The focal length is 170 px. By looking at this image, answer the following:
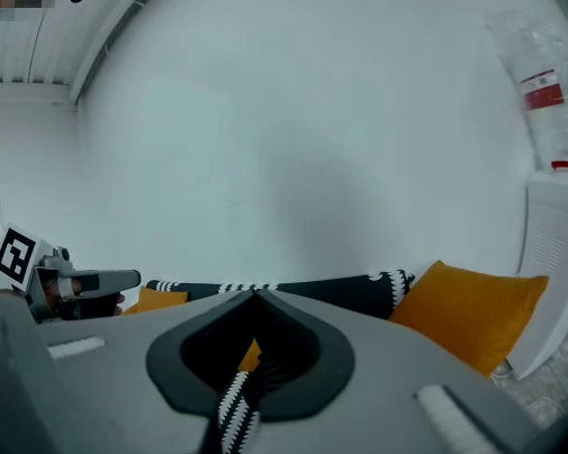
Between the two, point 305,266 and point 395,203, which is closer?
point 395,203

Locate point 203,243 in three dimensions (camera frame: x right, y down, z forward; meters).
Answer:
(-0.444, 0.097, 0.876)

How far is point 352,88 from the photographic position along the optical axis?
49.0cm

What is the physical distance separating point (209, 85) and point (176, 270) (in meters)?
1.137

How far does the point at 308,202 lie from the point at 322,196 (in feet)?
0.193

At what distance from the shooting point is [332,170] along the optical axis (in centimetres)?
60.7

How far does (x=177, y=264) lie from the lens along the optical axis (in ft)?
3.261

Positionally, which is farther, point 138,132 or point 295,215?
point 138,132

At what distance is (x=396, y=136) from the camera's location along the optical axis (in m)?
0.511

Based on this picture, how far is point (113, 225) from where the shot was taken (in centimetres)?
115.5

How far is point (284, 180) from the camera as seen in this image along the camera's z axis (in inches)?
26.12

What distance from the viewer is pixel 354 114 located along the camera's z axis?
521 millimetres

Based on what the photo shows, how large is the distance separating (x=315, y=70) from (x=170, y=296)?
4.814 ft

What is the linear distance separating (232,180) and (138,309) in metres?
1.283

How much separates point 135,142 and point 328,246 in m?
1.349

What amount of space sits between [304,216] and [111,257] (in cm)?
209.8

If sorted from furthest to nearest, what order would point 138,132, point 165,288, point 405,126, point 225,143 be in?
point 165,288 → point 138,132 → point 225,143 → point 405,126

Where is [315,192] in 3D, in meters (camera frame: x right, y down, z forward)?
(0.123, -0.131, 0.649)

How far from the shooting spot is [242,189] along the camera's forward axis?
2.359 feet

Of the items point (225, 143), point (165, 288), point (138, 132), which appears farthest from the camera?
point (165, 288)

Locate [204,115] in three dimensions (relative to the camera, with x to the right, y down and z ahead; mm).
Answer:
(-368, -532, 648)

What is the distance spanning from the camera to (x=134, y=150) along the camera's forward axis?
0.822 m

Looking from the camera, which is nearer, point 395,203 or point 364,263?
point 395,203
